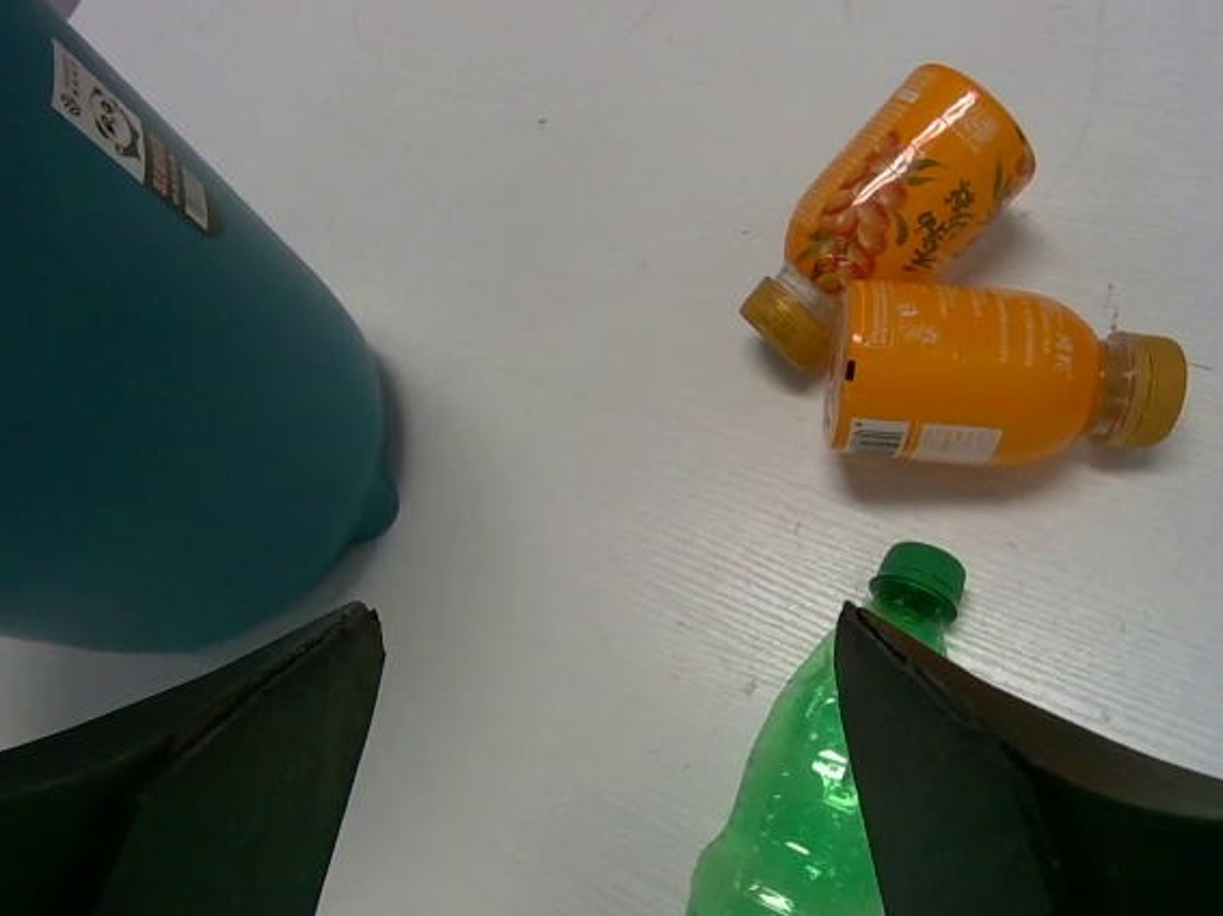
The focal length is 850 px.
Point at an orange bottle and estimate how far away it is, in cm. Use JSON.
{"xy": [928, 173], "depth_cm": 31.1}
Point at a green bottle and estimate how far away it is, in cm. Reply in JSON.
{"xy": [783, 908], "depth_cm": 25.0}
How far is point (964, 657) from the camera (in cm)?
31.2
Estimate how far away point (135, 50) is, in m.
0.64
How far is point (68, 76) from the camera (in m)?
0.25
